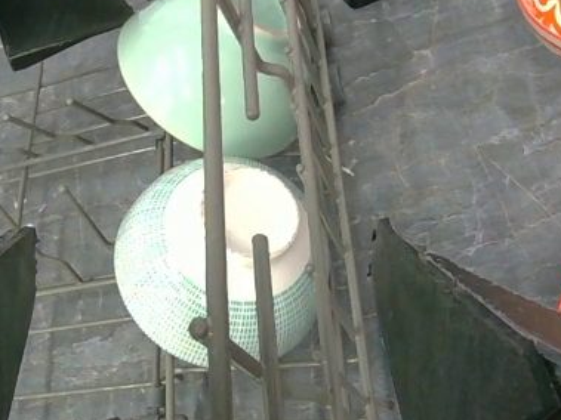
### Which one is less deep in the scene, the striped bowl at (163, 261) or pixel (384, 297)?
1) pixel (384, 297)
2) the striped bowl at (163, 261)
1)

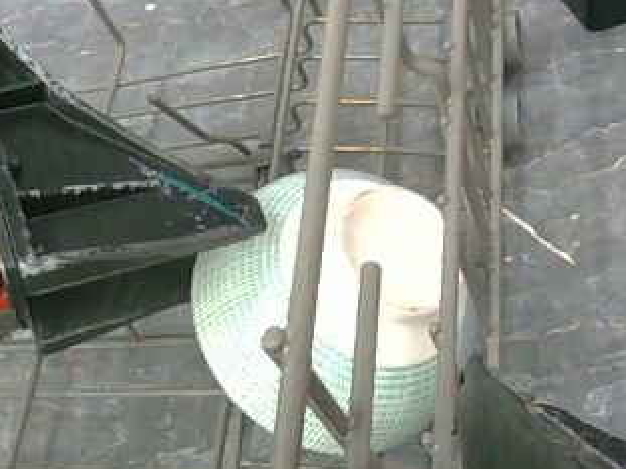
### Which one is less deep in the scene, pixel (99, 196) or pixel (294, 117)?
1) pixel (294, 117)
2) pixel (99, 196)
2)

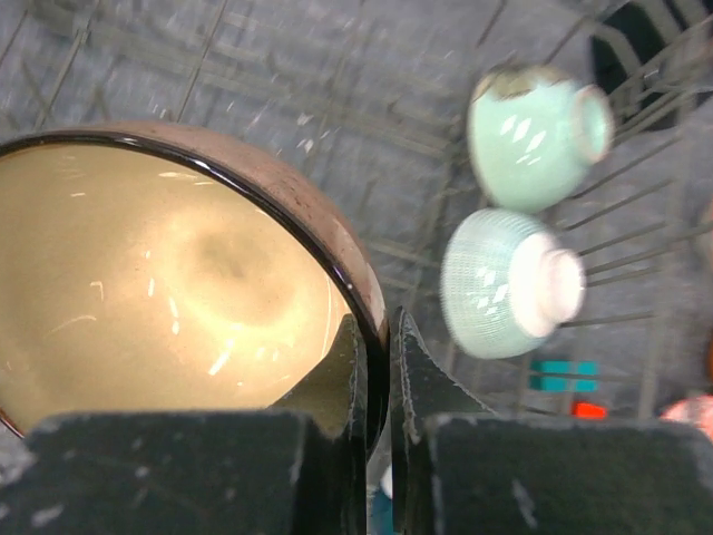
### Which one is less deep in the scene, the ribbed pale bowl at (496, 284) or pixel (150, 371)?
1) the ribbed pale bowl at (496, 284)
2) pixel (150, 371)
2)

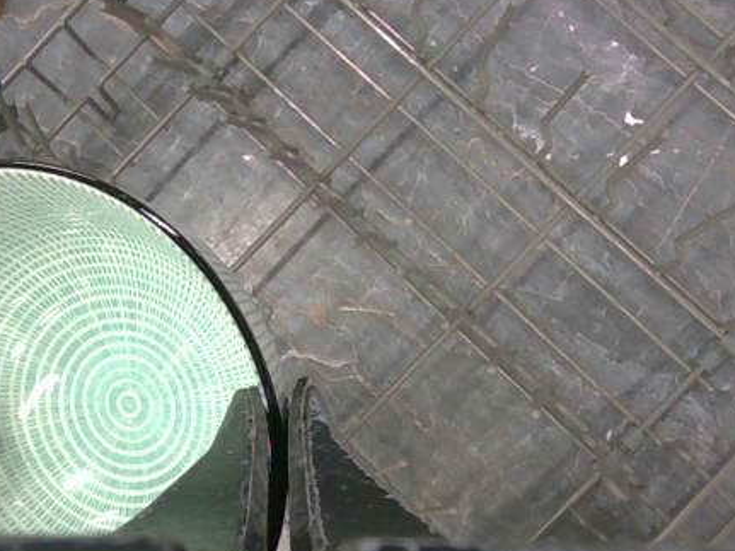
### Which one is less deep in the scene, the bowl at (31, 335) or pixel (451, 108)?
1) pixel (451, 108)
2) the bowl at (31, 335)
2)

